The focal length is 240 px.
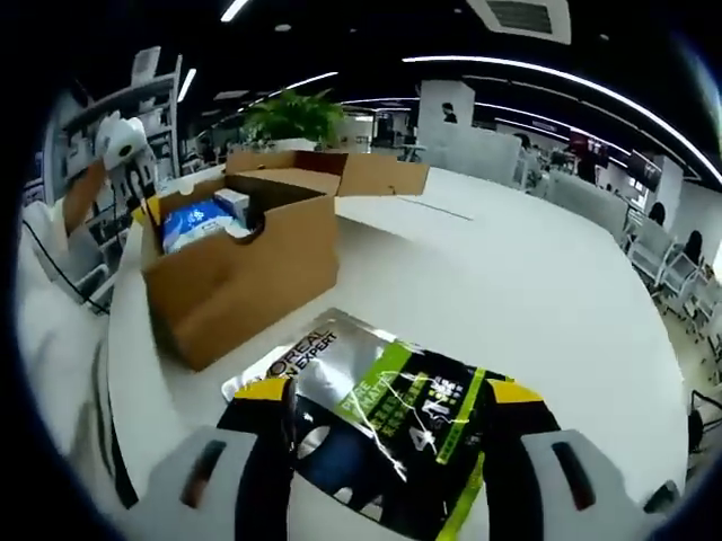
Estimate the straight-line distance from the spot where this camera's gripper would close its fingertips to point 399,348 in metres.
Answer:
0.04

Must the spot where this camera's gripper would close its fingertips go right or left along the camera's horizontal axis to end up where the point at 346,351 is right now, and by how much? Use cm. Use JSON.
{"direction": "left", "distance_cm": 3.5}

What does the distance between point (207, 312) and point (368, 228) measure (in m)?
0.27

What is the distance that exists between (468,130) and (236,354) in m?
1.24

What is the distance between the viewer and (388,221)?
1.252 ft

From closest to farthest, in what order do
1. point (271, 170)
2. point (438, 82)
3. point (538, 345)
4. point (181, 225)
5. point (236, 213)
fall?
1. point (538, 345)
2. point (181, 225)
3. point (236, 213)
4. point (271, 170)
5. point (438, 82)

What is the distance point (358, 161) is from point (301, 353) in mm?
153

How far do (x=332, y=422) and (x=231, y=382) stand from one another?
3.02 inches

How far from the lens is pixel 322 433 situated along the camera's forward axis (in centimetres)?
10.8

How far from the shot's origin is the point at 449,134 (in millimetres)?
1022

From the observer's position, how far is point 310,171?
38.9cm

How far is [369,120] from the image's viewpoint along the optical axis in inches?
191.73

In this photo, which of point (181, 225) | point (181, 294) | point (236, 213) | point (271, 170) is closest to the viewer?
point (181, 294)

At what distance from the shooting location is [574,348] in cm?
16.4

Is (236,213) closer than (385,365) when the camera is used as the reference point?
No

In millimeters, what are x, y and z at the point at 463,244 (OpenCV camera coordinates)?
(120, -44, 330)

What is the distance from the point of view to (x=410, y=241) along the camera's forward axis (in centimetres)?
32.2

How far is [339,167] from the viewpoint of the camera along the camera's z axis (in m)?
0.36

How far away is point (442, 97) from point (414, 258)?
18.586ft

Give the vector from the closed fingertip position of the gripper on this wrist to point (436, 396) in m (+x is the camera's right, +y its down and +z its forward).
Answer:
(0.023, 0.021, 0.005)

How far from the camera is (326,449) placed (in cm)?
10.1

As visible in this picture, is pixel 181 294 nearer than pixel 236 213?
Yes

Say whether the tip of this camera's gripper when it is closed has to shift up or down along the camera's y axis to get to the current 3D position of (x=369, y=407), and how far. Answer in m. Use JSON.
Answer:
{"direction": "down", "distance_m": 0.023}

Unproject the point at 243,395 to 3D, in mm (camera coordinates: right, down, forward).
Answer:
(-61, 54, 83)

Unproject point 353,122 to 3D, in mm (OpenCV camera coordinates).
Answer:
(-659, -3704, 4900)

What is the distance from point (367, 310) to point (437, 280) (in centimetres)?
8.8

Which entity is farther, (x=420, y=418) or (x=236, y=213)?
(x=236, y=213)
